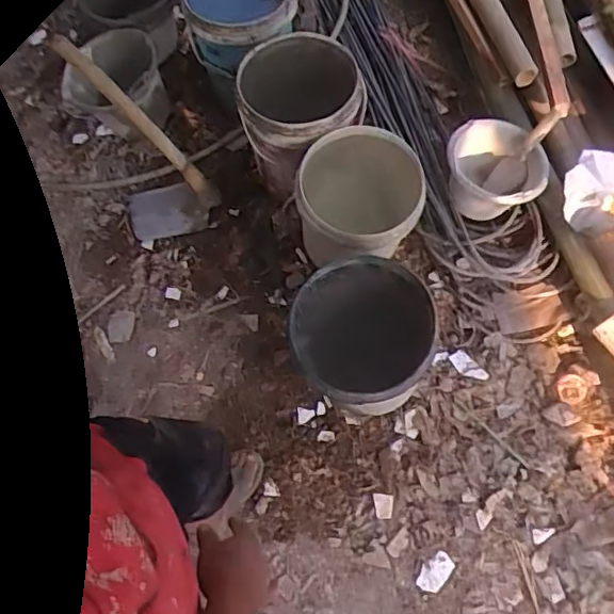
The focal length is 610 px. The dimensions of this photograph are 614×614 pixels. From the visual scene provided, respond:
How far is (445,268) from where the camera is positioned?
1.644 m

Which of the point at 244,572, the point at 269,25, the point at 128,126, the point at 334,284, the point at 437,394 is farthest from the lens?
the point at 128,126

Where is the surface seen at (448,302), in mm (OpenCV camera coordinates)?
(376, -13, 1613)

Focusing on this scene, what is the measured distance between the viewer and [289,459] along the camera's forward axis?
150.9 centimetres

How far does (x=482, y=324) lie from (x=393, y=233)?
394 mm

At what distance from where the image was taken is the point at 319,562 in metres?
1.425

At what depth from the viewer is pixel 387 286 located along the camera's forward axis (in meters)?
1.314

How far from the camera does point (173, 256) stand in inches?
69.45

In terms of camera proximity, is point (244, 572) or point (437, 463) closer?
point (244, 572)

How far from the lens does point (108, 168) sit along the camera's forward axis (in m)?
1.929

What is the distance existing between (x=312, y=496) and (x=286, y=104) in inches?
38.48

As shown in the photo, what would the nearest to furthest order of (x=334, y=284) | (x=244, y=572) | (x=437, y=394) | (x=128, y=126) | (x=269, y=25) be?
1. (x=244, y=572)
2. (x=334, y=284)
3. (x=437, y=394)
4. (x=269, y=25)
5. (x=128, y=126)

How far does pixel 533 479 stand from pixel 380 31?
1410 millimetres

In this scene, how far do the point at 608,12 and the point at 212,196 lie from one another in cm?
114.9

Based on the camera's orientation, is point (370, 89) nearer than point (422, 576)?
No

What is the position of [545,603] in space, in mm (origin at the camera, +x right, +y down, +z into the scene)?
(521, 650, 1326)

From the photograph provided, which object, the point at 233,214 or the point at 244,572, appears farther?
the point at 233,214

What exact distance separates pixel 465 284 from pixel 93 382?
40.81 inches

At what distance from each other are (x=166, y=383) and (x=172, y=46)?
4.179ft

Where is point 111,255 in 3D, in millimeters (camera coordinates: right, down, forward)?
(-579, -153, 1793)

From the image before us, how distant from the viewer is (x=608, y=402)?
1.467 m

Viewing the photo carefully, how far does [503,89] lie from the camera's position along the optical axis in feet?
5.550

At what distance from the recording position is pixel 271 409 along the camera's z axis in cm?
155.8
